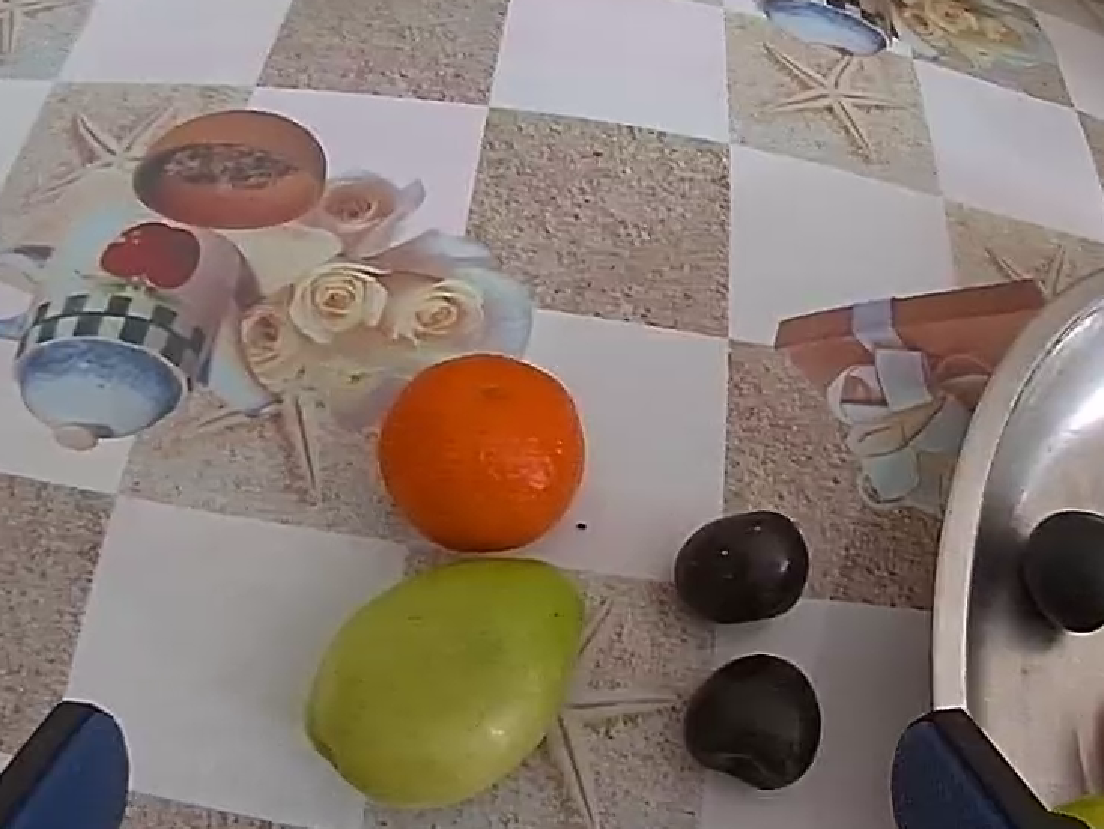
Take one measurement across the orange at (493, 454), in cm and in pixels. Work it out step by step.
Actual size ~ 4.0 cm
Opposite edges: (375, 454), (585, 454)
Size in pixels = 585 - 375 = 210 px
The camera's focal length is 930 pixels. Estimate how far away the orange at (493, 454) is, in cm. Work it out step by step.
Depth = focal length * actual size / size in pixels = 930 * 4.0 / 210 = 17.7 cm
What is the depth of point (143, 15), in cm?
25.4
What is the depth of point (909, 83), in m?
0.26
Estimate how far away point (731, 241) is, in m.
0.23
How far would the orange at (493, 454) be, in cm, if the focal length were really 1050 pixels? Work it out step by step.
Depth = focal length * actual size / size in pixels = 1050 * 4.0 / 210 = 20.0 cm
